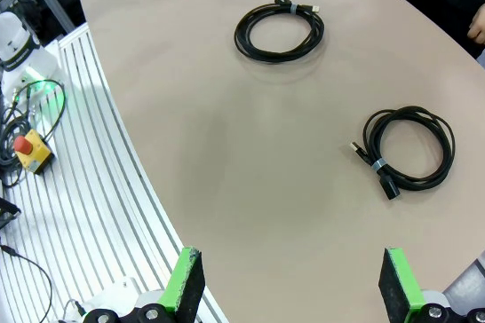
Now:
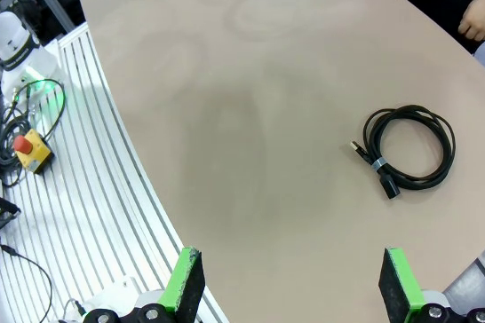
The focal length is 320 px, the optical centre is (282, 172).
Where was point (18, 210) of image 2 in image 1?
[18, 211]
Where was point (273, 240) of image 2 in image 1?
[273, 241]
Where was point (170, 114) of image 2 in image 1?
[171, 115]
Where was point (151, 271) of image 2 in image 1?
[151, 272]
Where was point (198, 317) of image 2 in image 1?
[198, 317]
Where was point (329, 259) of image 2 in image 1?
[329, 260]
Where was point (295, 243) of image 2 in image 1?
[295, 244]
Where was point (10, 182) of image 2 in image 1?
[10, 182]
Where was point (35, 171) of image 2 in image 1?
[35, 172]
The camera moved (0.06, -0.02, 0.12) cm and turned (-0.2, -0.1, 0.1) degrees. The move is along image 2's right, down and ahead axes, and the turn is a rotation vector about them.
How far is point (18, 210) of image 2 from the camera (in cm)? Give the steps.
Match in image 1: (18, 211)
Lens distortion: too large to triangulate
Depth ~ 54.9 cm
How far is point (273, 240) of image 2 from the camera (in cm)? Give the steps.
Match in image 1: (273, 241)
Lens distortion: small
With the camera's turn undone = (273, 241) rotated by (0.2, 0.1, -0.1) degrees = (274, 240)
Shift in x = 274 - 273 = 1 px, too small to triangulate
Depth ~ 40.8 cm
